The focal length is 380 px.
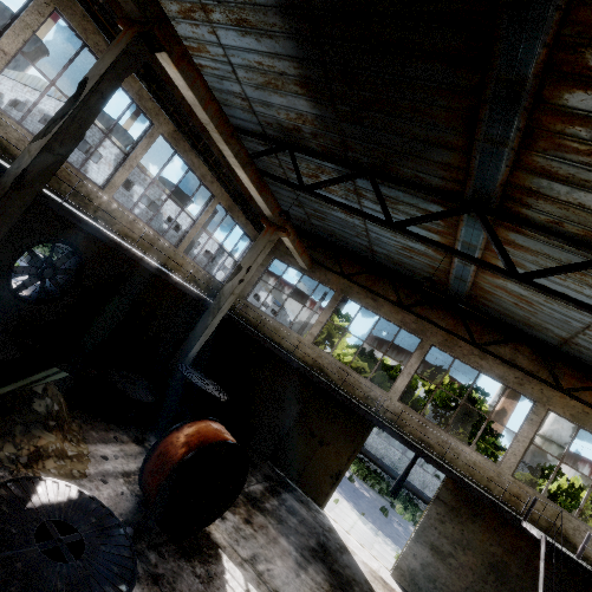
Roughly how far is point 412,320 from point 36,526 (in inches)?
555

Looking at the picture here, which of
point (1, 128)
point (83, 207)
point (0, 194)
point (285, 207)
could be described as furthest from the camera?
point (285, 207)

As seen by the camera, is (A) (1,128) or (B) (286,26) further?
(A) (1,128)

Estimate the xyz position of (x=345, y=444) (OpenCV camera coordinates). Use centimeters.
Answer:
(187, 580, 1545)

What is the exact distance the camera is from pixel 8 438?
652 centimetres

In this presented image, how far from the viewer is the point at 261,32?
314 inches

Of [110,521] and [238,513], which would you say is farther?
[238,513]

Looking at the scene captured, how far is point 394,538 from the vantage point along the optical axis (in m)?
19.7

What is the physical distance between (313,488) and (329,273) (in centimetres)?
891

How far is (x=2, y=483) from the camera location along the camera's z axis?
4511 millimetres

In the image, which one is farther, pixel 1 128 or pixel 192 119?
pixel 192 119

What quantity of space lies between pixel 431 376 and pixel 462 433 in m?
4.35

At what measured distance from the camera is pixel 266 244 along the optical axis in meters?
13.8

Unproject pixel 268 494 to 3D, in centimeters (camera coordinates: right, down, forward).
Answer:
(-95, 645, 1271)

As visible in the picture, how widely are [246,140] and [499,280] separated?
31.5 feet

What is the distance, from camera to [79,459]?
7.55 meters

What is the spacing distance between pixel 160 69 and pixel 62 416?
966 cm

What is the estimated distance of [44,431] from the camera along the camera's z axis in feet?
23.6

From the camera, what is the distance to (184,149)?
12.5 m

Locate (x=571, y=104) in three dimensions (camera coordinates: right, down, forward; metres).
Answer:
(4.13, -2.92, 5.96)

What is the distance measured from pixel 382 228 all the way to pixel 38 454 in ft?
38.5

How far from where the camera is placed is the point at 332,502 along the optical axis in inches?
718

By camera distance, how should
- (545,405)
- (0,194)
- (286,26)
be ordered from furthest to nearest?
(545,405) > (286,26) > (0,194)
